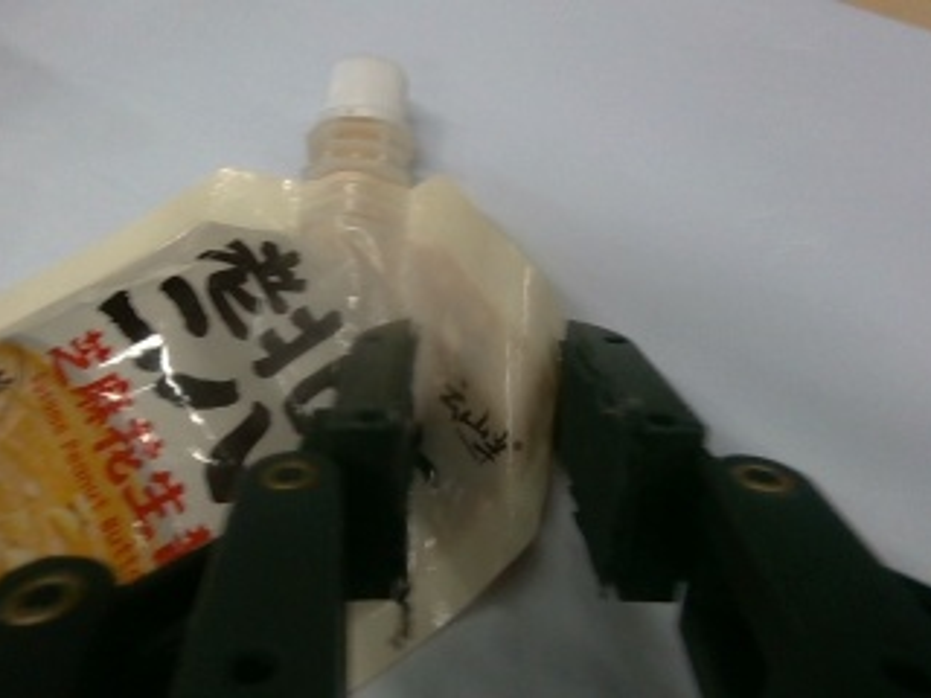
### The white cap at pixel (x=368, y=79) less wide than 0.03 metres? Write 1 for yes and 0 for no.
1

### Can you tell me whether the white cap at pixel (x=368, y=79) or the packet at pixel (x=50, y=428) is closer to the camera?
The packet

